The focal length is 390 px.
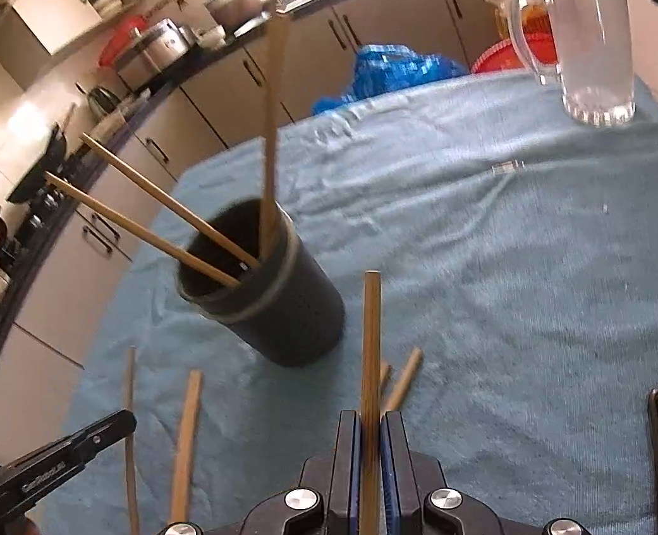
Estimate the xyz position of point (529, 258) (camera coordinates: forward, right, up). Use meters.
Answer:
(0.245, 0.138, 0.010)

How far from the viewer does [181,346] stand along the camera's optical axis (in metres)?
0.360

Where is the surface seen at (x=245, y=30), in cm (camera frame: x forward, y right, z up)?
(135.0, -35.6, 97.8)

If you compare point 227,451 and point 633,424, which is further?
point 227,451

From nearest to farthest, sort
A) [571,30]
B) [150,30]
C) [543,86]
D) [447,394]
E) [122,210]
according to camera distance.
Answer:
[447,394]
[571,30]
[543,86]
[122,210]
[150,30]

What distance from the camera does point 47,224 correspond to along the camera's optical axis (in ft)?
3.231

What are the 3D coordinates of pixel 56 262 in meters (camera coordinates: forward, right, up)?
(0.927, -0.792, 0.046)

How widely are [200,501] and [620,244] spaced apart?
360 millimetres

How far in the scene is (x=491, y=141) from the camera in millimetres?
340

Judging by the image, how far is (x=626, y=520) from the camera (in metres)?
0.119

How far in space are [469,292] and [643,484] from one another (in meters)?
0.168

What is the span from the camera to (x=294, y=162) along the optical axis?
0.478 meters

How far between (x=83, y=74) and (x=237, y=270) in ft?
6.618

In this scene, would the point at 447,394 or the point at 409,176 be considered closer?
the point at 447,394

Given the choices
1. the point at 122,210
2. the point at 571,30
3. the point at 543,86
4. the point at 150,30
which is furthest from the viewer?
the point at 150,30

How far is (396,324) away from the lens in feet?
0.864

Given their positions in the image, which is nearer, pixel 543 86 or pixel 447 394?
pixel 447 394

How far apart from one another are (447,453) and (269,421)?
0.424ft

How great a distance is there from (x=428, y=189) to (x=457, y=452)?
22.5 cm

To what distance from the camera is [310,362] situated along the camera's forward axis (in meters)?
0.274

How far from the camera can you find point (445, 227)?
29.7cm

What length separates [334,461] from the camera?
0.297ft

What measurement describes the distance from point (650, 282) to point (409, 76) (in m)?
0.571
